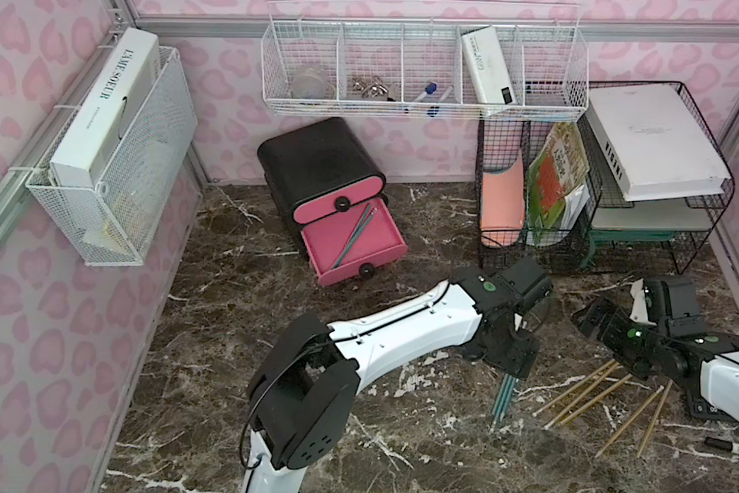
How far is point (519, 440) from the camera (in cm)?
85.9
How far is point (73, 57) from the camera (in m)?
0.840
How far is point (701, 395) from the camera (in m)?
0.625
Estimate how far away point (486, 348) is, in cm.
74.1
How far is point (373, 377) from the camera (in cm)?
52.6
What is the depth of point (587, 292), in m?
1.036
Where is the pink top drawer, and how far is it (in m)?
(371, 187), 1.003 m
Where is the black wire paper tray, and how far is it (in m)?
(657, 169), 0.903 m
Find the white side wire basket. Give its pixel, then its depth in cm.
(117, 222), 74.1 cm
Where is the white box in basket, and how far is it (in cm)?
(485, 55), 92.7 cm
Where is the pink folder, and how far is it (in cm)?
(502, 198), 116.0 cm
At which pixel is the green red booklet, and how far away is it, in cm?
(559, 180), 103.7 cm
